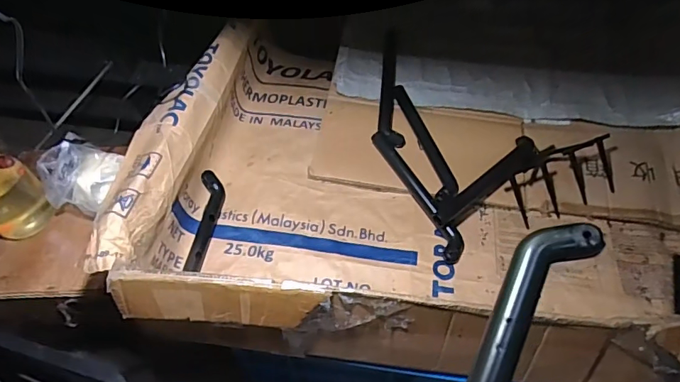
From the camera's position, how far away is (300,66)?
3.111ft

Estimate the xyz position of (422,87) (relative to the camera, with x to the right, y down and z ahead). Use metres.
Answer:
(0.150, -0.187, 0.873)

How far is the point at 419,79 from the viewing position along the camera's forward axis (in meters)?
0.875

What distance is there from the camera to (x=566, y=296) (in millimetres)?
676

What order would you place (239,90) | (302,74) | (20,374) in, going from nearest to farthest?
(20,374), (239,90), (302,74)

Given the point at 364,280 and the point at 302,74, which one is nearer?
the point at 364,280

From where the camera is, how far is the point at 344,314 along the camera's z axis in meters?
0.560

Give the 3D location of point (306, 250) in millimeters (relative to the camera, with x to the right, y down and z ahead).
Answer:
(-50, 88, 708)

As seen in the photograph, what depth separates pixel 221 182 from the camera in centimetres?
76.9

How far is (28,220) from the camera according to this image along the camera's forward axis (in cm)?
75.3

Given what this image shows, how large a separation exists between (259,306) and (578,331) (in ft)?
1.198

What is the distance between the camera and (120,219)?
58.1 cm

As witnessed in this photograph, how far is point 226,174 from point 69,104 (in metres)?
0.401

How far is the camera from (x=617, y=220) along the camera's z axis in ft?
2.455

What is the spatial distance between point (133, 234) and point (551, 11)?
2.621 feet

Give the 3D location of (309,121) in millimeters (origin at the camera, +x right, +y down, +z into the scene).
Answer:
(-55, -123, 853)

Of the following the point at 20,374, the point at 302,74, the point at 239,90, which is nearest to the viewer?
the point at 20,374

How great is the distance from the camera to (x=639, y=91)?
79.6 cm

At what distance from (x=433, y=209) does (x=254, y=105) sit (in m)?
0.381

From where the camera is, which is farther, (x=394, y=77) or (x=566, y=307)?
(x=394, y=77)

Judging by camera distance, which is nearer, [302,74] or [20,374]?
[20,374]

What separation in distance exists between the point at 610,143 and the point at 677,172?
4.20 inches

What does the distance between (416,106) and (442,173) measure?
0.146 m
